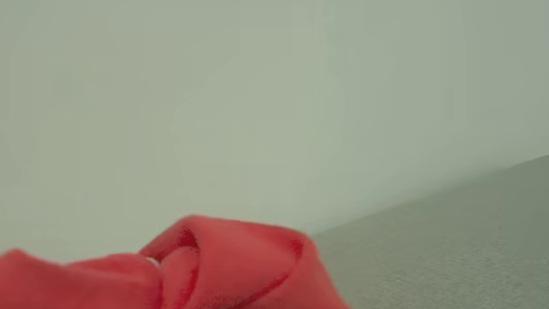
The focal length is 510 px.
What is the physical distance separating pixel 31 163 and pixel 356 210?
361 millimetres

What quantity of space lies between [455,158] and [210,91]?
1.228ft

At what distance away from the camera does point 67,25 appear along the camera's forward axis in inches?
14.70

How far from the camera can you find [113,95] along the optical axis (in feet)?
1.331

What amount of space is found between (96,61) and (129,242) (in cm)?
15.5

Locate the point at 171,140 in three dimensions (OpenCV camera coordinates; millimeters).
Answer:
(-88, -13, 445)

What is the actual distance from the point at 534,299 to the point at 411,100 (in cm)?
28.2

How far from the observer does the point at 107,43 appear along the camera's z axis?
1.296ft

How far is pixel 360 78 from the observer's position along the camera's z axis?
55.7 cm

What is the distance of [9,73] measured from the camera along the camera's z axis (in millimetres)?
354

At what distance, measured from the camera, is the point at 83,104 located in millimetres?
392

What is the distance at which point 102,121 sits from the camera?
405 millimetres

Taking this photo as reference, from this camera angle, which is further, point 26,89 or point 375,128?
point 375,128

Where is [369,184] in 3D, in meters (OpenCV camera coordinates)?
(0.104, 0.035, 0.605)

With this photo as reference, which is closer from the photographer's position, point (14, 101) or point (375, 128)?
point (14, 101)

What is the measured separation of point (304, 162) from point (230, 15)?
164 millimetres

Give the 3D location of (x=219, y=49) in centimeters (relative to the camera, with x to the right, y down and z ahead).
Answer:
(-4.7, -8.6, 45.5)

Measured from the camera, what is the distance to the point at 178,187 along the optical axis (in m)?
0.461

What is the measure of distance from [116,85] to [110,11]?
52 millimetres

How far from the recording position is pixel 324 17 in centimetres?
51.1
